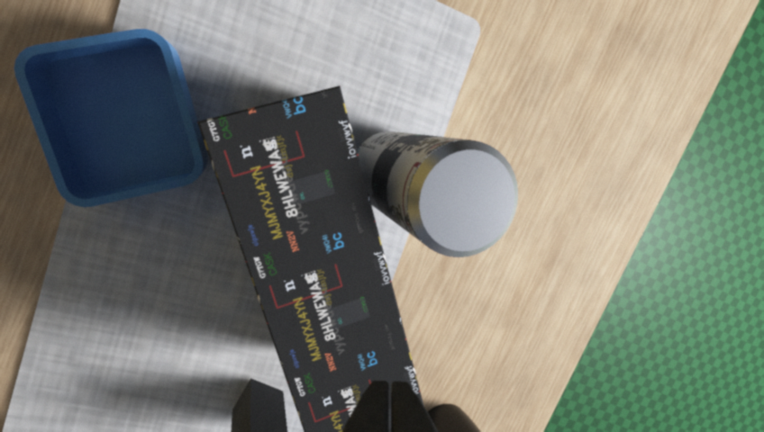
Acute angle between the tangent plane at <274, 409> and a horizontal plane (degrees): 90
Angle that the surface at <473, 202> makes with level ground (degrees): 0
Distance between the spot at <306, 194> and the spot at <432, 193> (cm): 5.4
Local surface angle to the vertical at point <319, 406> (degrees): 90
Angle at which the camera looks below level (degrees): 71
